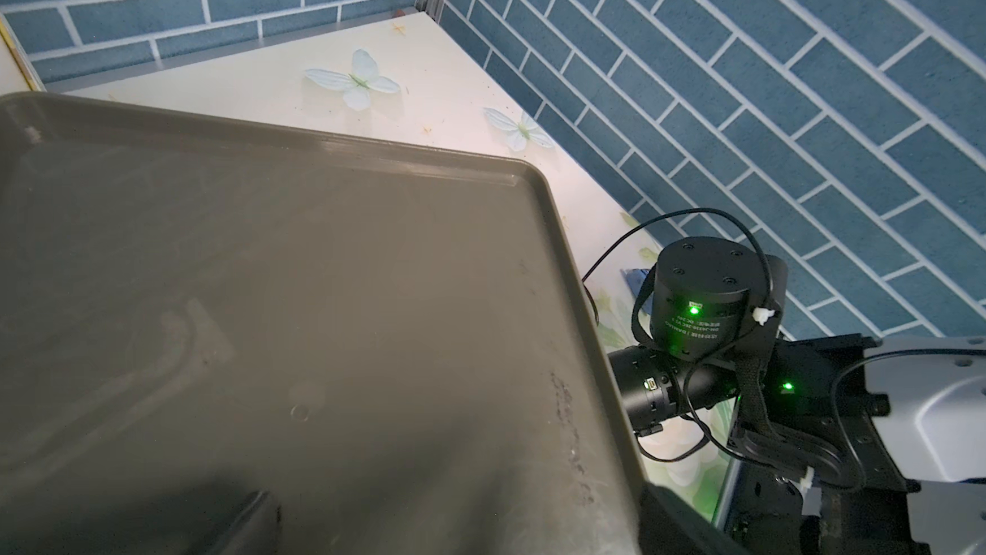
Query: Say how the jaws should travel, in their own frame, to arrive at the grey lid. [centimeters] Format: JSON Use signs: + is left and down and forward.
Result: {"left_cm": 7.0, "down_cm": -2.8, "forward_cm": 3.9}
